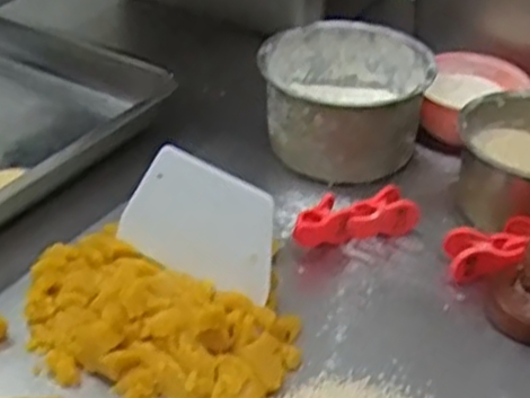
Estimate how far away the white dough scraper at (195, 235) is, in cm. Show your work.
Edges: (122, 211), (270, 285)
True size ≈ 11.7 cm
Size in the image = √((270 - 122)² + (285 - 211)²) = 165 px
Focal length ≈ 810 px
Depth = focal length × true size / size in the image = 810 × 11.7 / 165 = 57.4 cm
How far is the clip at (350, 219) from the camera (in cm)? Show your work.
Edges: (292, 230), (420, 211)
True size ≈ 10.2 cm
Size in the image = √((420 - 292)² + (230 - 211)²) = 129 px
Depth = focal length × true size / size in the image = 810 × 10.2 / 129 = 64.0 cm
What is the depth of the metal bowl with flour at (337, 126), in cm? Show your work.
Edges: (258, 67), (437, 69)
True size ≈ 16.0 cm
Size in the image = √((437 - 258)² + (69 - 67)²) = 179 px
Depth = focal length × true size / size in the image = 810 × 16.0 / 179 = 72.4 cm
